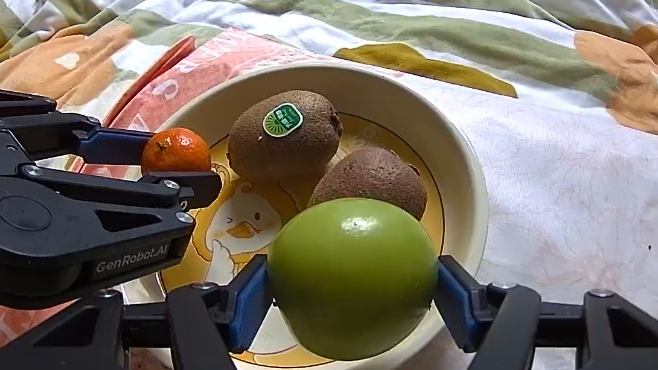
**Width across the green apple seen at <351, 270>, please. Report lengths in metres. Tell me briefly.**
Around 0.047 meters across.

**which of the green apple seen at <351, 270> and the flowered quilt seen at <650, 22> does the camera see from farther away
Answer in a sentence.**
The flowered quilt sits farther back.

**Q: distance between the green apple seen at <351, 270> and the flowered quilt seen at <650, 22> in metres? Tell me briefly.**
Roughly 0.705 meters in a straight line.

